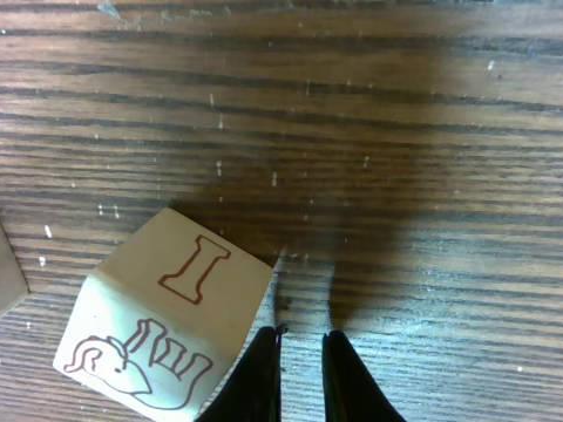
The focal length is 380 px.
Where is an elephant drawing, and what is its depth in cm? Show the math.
Position in the image: (142, 363)
Endpoints: (89, 337), (196, 381)
Size in pixels = √((196 − 89)² + (381 − 337)²) = 116 px
Physical size ≈ 2.2 cm
Depth = focal length × physical size / size in pixels = 380 × 2.2 / 116 = 7.2 cm
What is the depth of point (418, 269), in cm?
9.0
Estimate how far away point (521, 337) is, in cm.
9.4
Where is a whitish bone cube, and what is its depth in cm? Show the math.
Position in the image: (168, 303)
Endpoints: (88, 276), (238, 353)
Size in pixels = √((238 − 88)² + (353 − 276)²) = 169 px
Physical size ≈ 3.2 cm
Depth = focal length × physical size / size in pixels = 380 × 3.2 / 169 = 7.2 cm
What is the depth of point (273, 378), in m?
0.077
